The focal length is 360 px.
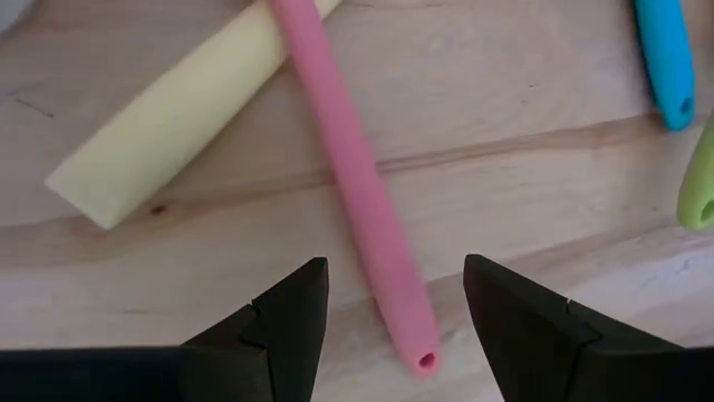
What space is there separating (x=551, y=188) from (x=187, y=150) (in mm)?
138

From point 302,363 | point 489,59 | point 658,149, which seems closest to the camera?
point 302,363

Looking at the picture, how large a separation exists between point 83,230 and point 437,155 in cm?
11.2

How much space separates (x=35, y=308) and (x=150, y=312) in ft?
0.094

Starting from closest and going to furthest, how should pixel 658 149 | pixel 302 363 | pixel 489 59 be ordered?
pixel 302 363 < pixel 489 59 < pixel 658 149

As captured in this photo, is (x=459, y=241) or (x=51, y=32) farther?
(x=459, y=241)

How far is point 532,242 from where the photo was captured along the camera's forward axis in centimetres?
15.3

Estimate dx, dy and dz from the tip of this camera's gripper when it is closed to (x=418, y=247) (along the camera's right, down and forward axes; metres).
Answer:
(0.012, -0.003, 0.025)

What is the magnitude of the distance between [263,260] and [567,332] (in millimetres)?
88

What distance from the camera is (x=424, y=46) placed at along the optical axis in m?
0.120

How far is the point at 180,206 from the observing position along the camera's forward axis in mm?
105

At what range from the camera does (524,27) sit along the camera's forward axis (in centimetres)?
13.1

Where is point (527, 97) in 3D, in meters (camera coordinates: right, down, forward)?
(0.064, -0.041, 0.137)

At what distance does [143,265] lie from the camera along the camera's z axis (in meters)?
0.106

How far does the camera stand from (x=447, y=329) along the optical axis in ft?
0.485

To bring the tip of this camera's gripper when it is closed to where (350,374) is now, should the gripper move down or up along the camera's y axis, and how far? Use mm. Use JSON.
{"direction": "down", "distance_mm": 46}

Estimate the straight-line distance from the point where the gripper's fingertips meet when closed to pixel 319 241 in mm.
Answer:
28

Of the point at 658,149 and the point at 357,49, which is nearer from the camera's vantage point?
the point at 357,49

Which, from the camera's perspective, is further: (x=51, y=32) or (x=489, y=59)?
(x=489, y=59)

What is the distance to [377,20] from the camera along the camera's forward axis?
0.113 meters

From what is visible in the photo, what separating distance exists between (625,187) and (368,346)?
0.136m

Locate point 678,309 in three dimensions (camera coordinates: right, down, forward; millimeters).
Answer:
(175, 58, 197)

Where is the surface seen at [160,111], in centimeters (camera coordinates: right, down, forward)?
(-5.1, -2.4, 9.2)

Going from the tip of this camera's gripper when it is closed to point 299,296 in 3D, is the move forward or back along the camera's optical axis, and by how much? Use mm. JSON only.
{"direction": "back", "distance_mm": 32}

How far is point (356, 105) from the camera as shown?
0.381ft

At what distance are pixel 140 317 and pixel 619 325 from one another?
12.3cm

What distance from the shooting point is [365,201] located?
113 mm
